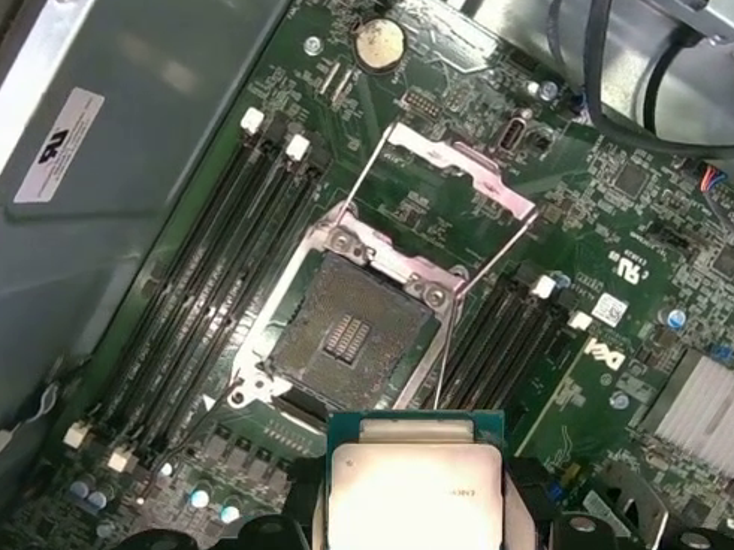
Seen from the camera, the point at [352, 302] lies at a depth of 256 millimetres.
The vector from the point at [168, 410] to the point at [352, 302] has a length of 94 millimetres.
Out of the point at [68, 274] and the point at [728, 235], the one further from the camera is the point at [728, 235].
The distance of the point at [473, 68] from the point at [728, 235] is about 137 millimetres.
